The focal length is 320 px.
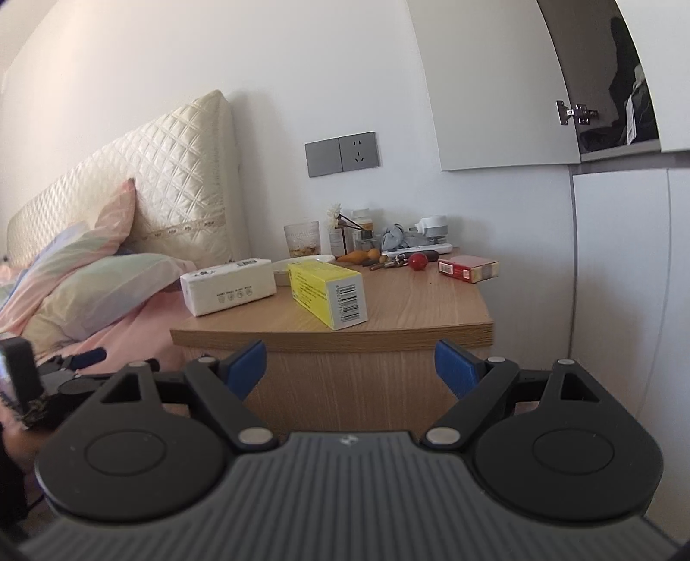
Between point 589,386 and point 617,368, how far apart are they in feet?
2.007

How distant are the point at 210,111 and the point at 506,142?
0.698m

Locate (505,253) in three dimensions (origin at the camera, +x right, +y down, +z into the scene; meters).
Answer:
(0.360, -0.030, 0.687)

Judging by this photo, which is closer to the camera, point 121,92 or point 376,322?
point 376,322

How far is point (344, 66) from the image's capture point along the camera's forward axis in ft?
2.183

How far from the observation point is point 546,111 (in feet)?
1.851

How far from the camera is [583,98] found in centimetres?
52.7

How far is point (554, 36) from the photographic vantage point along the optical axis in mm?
502

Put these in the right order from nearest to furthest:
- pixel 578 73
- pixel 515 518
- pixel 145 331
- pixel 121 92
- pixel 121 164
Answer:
1. pixel 515 518
2. pixel 145 331
3. pixel 578 73
4. pixel 121 164
5. pixel 121 92

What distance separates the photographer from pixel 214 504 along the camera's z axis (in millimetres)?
36

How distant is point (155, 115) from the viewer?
0.792 metres

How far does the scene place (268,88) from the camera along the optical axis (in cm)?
71.4

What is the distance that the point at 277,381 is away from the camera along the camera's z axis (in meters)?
0.357

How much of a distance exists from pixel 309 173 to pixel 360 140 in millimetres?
144

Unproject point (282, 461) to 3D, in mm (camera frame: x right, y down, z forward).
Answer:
(-12, 35, 49)

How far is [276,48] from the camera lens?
0.682 metres

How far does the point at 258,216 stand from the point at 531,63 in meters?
0.779

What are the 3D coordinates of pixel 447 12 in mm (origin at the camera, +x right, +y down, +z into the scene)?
(230, -602, 556)

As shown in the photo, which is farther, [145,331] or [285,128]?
[285,128]

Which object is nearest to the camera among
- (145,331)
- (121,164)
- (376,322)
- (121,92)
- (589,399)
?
(589,399)

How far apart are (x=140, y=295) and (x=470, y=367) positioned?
22.07 inches

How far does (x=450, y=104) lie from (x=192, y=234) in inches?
25.88

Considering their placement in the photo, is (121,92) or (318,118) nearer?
(318,118)
